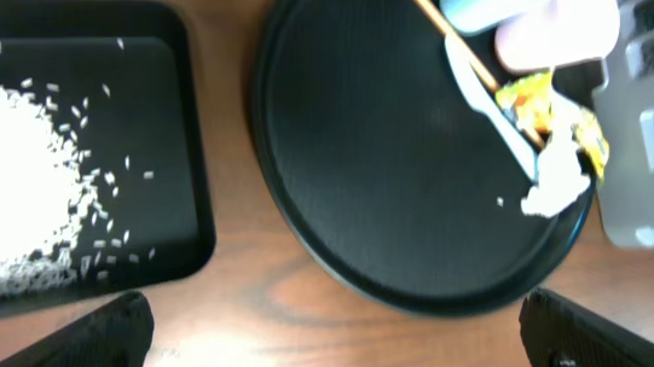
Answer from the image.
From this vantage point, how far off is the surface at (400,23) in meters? 0.359 m
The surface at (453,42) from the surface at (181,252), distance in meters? 0.303 m
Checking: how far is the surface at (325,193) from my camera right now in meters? 0.320 m
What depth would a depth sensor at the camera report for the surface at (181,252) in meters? 0.284 m
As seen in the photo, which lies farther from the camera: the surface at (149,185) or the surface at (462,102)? the surface at (462,102)
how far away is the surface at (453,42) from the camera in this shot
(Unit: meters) 0.368 m
